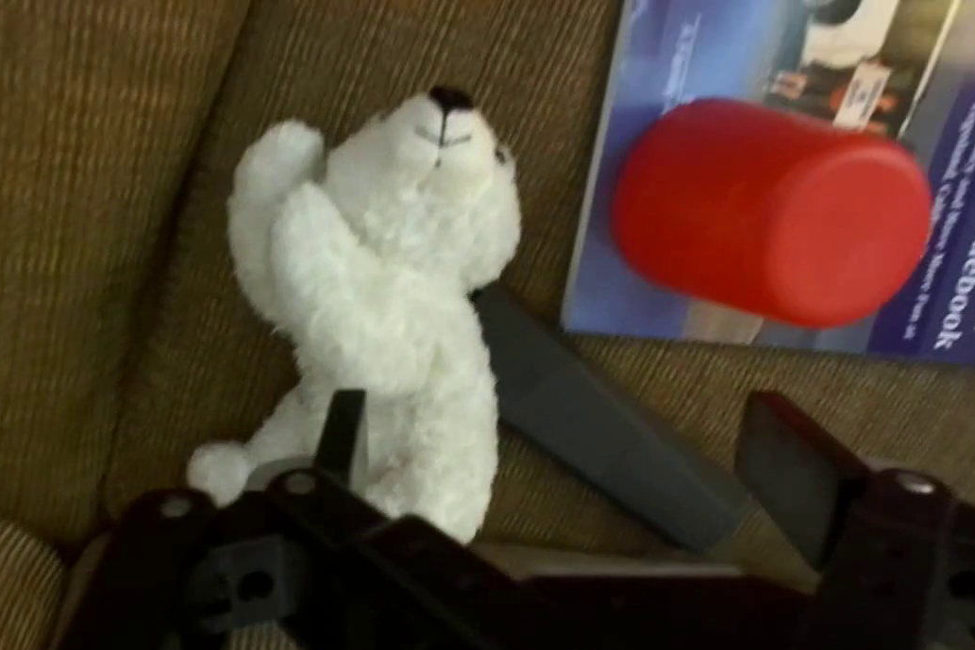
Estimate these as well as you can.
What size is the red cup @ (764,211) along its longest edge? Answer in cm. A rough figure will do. around 10 centimeters
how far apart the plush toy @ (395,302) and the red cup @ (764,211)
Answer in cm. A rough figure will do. around 11 centimeters
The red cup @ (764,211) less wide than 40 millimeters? no
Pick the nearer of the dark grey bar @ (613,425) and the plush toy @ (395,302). the plush toy
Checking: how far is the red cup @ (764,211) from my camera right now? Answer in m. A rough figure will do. around 0.20 meters
